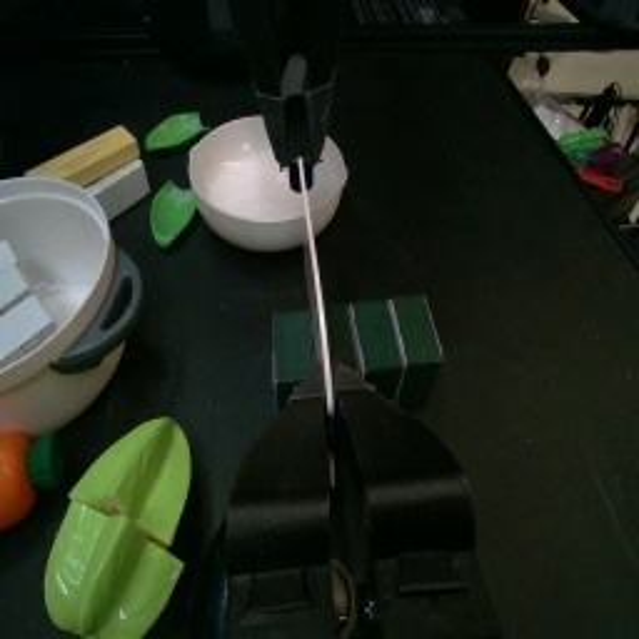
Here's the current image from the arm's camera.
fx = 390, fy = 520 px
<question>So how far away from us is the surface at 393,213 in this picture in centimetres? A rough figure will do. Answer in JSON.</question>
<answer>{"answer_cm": 35}</answer>
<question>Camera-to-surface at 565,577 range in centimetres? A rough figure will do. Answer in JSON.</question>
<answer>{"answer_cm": 21}</answer>
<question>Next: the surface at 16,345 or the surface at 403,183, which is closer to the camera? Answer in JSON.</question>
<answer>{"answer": "surface at 16,345"}</answer>
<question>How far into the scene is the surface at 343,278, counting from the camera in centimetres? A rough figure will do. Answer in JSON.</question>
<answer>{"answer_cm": 31}</answer>
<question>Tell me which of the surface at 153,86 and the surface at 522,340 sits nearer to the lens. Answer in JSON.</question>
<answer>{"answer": "surface at 522,340"}</answer>
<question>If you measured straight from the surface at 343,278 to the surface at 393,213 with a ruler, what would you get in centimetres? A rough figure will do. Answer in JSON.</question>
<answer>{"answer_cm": 8}</answer>
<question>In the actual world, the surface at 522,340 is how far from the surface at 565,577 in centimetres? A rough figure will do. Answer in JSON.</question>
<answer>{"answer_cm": 12}</answer>
